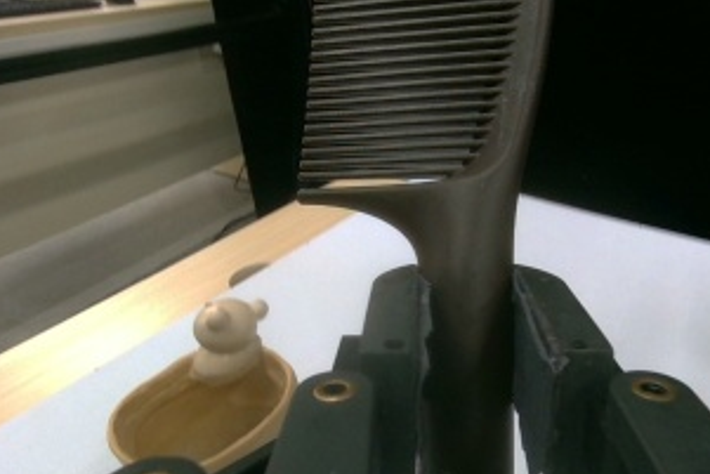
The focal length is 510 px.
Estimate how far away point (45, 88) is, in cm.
118.4
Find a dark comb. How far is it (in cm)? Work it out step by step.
Position in the image: (409, 50)
Endpoints: (310, 88), (501, 88)
Span in pixels = 501 - 310 = 191 px
Actual span ≈ 3.3 cm
Distance from the camera = focal length · actual span / span in pixels = 510 · 3.3 / 191 = 8.8 cm
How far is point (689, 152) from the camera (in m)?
0.738
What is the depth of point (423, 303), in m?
0.090
